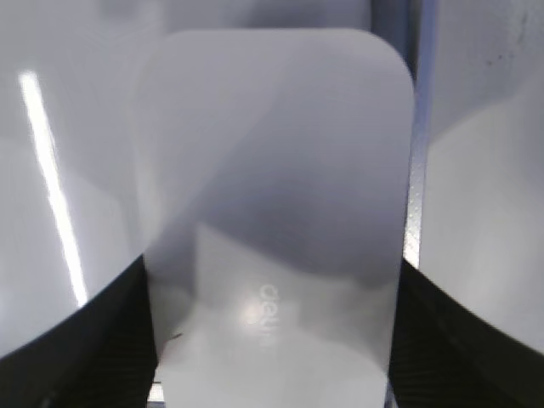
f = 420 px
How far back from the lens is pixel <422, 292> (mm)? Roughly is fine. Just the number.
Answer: 92
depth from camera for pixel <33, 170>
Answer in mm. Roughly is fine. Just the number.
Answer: 172
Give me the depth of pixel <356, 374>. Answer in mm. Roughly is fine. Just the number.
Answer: 107
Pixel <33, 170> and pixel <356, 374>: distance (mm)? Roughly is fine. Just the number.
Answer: 146
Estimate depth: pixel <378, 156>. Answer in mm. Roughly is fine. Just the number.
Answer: 90
